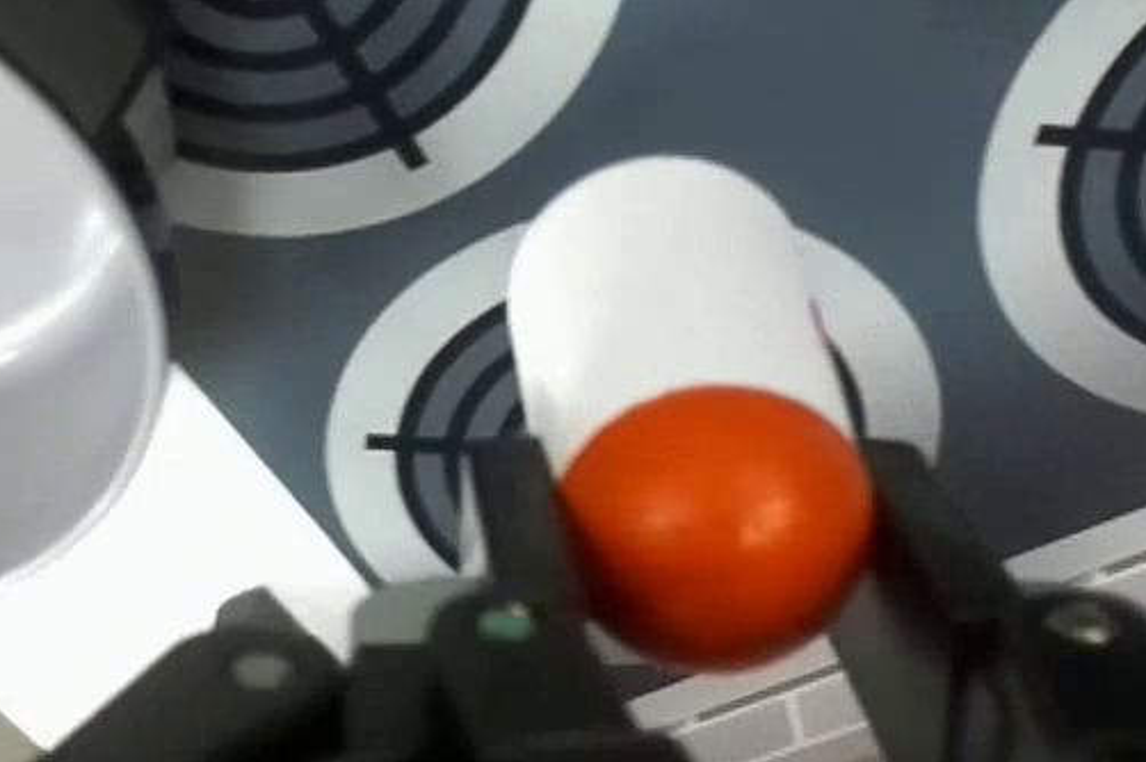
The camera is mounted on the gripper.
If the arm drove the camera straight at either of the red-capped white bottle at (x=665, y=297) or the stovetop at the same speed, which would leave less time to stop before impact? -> The red-capped white bottle.
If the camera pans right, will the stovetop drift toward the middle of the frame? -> Yes.
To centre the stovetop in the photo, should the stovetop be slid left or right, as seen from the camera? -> Left.
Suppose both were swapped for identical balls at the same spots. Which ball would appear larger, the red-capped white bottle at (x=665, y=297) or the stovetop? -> The red-capped white bottle.
